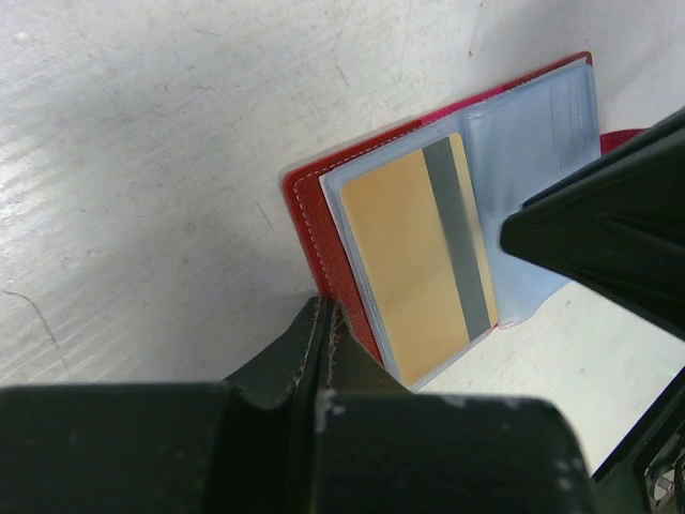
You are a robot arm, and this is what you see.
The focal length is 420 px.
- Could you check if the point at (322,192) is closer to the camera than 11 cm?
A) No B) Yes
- A) No
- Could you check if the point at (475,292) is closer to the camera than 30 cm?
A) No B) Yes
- B) Yes
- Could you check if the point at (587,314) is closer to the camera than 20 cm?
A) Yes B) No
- B) No
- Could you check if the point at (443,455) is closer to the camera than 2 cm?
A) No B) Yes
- A) No
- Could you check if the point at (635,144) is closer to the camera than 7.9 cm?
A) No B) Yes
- A) No
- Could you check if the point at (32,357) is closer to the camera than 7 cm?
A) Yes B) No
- B) No
